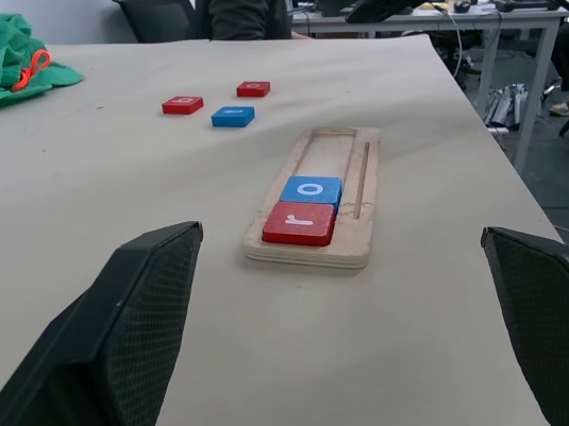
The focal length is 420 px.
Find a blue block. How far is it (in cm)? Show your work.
Position in the image: (229, 117)
Opposite edges: (212, 116), (254, 116)
Size in the image = 254 - 212 = 42 px
Real size ≈ 3.6 cm
Distance = focal length * real size / size in the image = 420 * 3.6 / 42 = 36.0 cm
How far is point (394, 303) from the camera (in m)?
0.162
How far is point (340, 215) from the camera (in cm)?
20.6
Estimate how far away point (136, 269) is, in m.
0.069
